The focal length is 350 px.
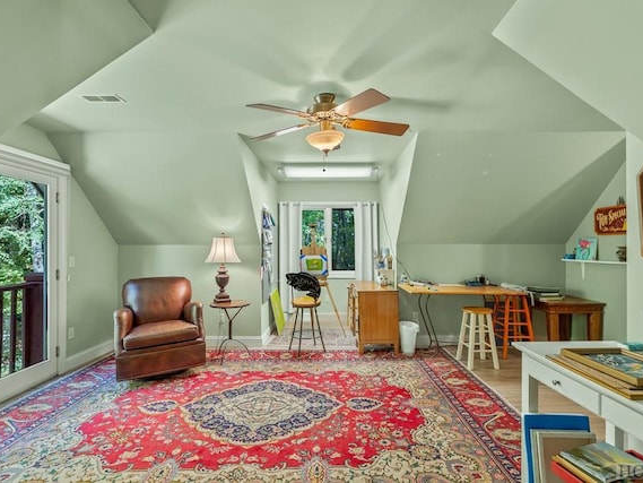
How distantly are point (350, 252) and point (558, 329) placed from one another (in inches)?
127

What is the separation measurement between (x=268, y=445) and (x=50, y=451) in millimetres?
1356

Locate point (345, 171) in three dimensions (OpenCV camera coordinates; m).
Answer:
(0.34, -1.00, 4.92)

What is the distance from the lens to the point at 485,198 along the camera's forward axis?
12.8 ft

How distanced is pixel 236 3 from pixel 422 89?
1425 millimetres

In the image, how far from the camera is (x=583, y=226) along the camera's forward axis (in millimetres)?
4081

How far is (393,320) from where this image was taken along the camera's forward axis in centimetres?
404

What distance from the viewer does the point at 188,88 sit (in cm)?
255

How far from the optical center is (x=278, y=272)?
597 centimetres

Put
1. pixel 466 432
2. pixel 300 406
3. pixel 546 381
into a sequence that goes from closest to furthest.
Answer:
1. pixel 546 381
2. pixel 466 432
3. pixel 300 406

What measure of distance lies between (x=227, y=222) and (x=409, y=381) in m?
2.72

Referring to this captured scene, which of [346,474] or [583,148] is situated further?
[583,148]

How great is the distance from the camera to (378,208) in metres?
5.86

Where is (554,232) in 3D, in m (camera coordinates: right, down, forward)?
(2.90, -0.11, 4.24)

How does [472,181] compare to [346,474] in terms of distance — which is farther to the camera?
[472,181]

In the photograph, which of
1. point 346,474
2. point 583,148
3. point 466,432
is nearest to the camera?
point 346,474

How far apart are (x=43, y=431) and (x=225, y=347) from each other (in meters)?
2.03

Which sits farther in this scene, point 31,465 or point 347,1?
point 31,465

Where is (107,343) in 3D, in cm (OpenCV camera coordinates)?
(-263, 125, 433)

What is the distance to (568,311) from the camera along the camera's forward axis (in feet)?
12.2

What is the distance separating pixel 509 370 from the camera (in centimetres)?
349

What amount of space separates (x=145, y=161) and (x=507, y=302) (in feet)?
13.8

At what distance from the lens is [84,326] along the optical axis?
13.0 ft
